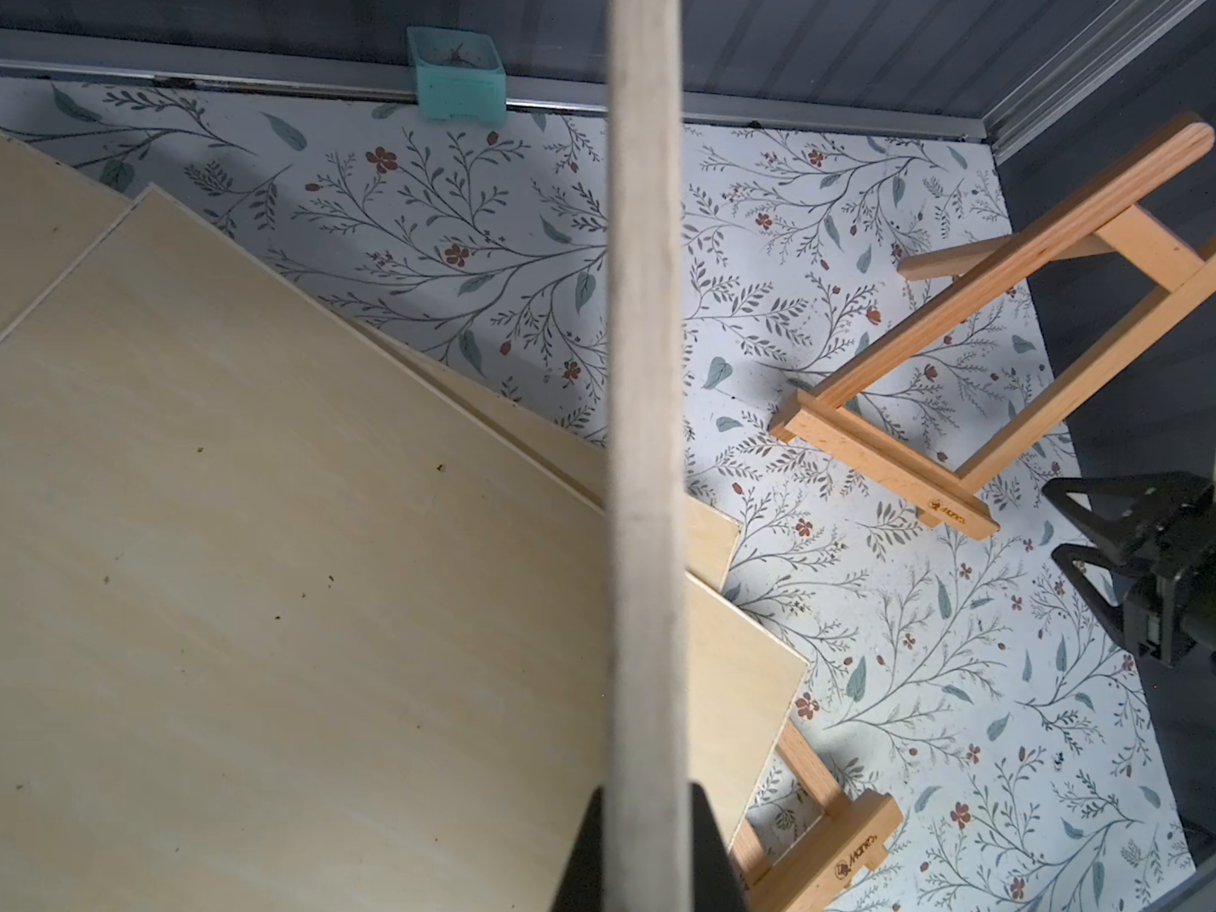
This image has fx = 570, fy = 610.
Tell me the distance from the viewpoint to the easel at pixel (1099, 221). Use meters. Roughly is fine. 0.31 meters
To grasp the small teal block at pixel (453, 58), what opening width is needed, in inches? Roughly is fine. 2 inches
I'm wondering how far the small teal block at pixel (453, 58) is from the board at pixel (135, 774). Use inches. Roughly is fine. 17 inches
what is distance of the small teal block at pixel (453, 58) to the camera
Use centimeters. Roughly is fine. 39 centimeters
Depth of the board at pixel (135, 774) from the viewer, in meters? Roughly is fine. 0.24 meters
